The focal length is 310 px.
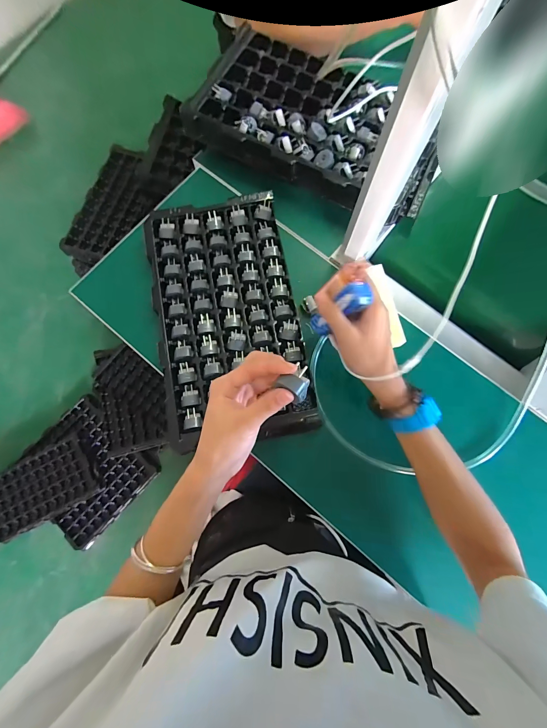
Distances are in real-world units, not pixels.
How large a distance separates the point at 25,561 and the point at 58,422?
1.596ft

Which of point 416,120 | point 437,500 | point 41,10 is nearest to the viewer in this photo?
point 416,120

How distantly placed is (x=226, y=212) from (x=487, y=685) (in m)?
0.570

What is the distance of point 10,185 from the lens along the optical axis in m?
1.476

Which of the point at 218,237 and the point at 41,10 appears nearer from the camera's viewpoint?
the point at 218,237

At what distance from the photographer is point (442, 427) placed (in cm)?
45.4

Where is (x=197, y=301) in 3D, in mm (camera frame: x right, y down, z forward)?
(-109, -90, 444)

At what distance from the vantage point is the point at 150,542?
0.302 metres

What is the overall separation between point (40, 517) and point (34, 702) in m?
1.126

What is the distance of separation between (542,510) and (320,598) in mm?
387

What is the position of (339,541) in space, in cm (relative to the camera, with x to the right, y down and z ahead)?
(8.6, 23.1, 40.1)

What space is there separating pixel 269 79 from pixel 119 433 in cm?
101.6

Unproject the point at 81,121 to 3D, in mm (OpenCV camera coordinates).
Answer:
(-1055, -1335, 1694)

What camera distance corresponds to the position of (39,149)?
1.569 m

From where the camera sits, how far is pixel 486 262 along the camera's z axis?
534mm

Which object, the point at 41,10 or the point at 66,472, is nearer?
the point at 66,472

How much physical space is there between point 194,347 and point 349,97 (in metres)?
0.447

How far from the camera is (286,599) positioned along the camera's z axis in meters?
0.272

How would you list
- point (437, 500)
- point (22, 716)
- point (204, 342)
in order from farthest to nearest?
1. point (204, 342)
2. point (437, 500)
3. point (22, 716)

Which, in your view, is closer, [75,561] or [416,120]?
[416,120]

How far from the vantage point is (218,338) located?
0.431 meters

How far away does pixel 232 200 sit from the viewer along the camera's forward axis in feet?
1.550

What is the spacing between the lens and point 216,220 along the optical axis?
1.546 ft
